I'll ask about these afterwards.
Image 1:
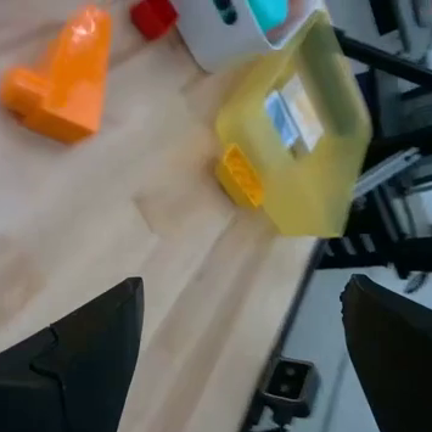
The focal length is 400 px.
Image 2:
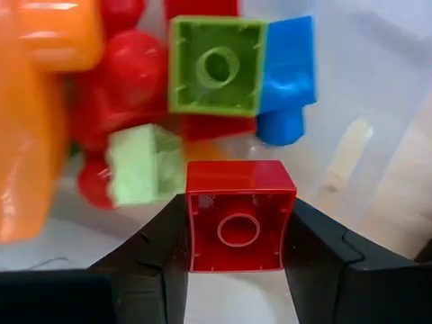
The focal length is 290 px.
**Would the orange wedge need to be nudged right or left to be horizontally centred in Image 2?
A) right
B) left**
A

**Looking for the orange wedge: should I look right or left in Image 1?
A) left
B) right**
A

